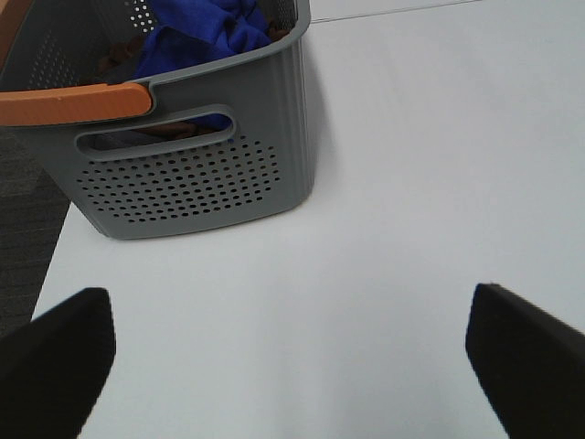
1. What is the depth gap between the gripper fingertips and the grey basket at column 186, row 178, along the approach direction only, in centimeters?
26.8 cm
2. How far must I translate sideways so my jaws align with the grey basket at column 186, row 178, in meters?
Left by 0.085 m
